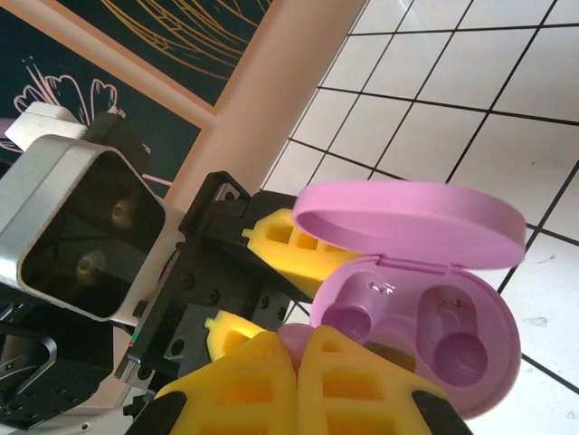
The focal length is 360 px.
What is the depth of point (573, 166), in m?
0.30
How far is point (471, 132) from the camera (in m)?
0.38
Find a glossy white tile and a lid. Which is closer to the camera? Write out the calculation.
Glossy white tile: at (475, 65), depth ≈ 40.7 cm
Lid: at (330, 212), depth ≈ 9.3 cm
Depths: 9.3 < 40.7
Answer: lid
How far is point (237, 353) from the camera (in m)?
0.08
